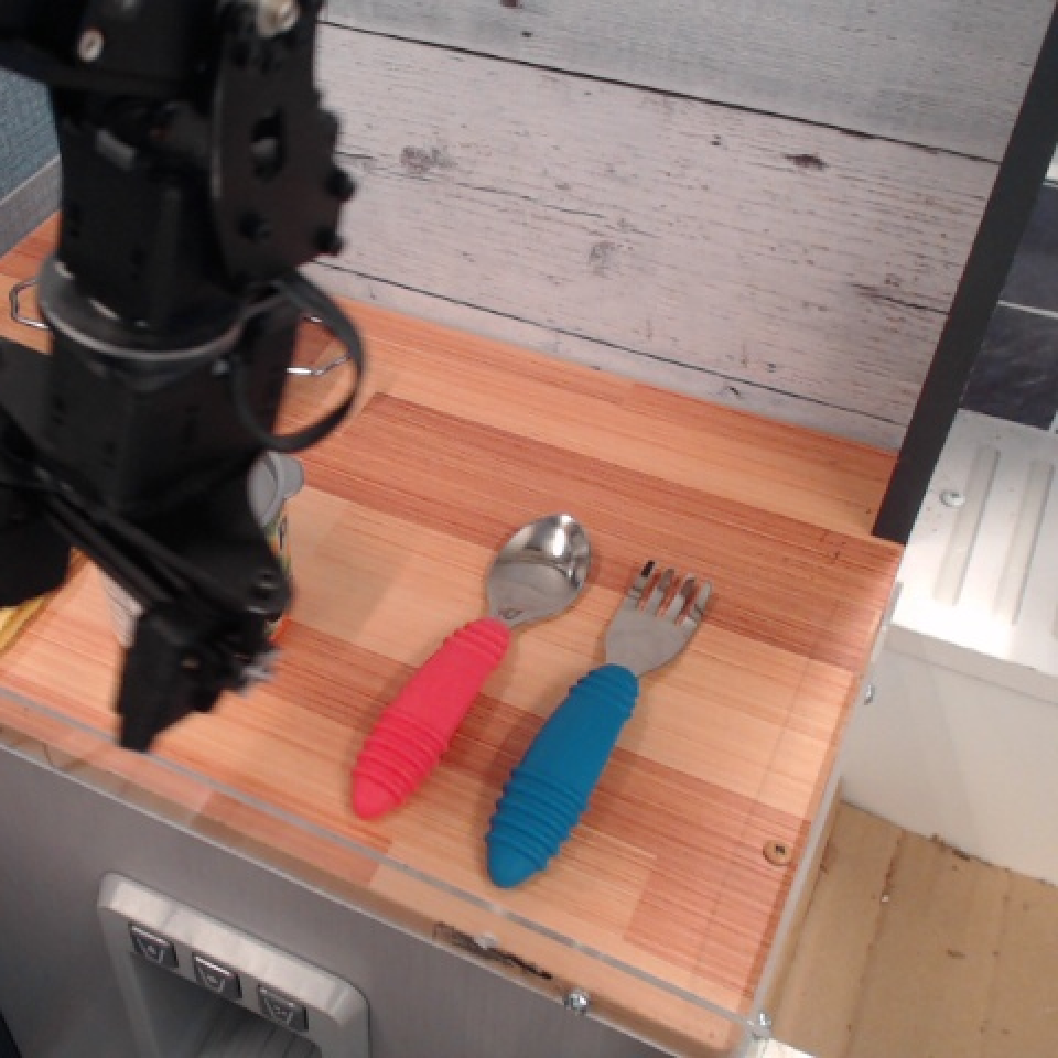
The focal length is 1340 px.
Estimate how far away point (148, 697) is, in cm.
29.3
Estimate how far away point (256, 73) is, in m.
0.213
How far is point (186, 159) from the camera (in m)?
0.230
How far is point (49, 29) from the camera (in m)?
0.185
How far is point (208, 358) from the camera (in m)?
0.255
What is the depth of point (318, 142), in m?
0.239
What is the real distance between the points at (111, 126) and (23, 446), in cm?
10.0
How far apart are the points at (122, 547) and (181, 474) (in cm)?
2.4
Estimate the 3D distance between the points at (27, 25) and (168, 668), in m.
0.141
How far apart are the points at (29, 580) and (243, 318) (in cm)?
10.9
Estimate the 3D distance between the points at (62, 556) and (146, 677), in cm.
6.7
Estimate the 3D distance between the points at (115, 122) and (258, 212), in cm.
2.9
